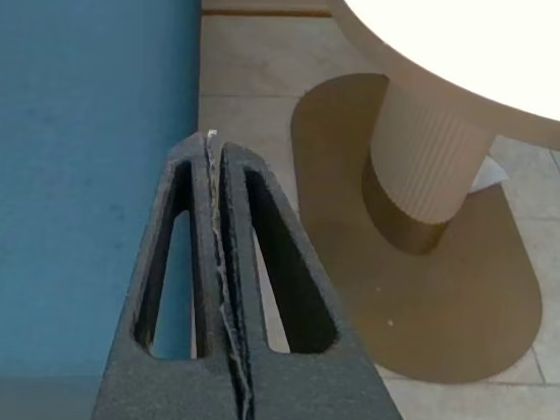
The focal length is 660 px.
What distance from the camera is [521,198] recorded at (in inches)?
57.21

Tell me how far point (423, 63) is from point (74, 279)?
1.199ft

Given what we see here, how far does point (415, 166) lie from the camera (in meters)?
1.143

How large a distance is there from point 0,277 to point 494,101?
17.21 inches

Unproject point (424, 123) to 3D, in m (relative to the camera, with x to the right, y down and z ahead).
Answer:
(0.213, -0.134, 1.076)

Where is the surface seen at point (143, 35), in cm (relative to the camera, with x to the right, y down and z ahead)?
(-17.5, -22.6, 83.6)

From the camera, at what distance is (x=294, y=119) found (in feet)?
4.918

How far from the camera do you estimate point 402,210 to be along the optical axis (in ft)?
4.022

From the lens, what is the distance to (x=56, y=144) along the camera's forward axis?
69.6 cm

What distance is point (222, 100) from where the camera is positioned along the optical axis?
153.1cm

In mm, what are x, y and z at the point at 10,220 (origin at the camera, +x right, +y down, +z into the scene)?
(-264, 11, 624)

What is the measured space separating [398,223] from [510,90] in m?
0.888

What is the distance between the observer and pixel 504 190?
4.803ft

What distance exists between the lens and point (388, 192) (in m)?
1.233

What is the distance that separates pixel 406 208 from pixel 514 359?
296 millimetres

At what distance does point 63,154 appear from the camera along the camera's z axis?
688mm
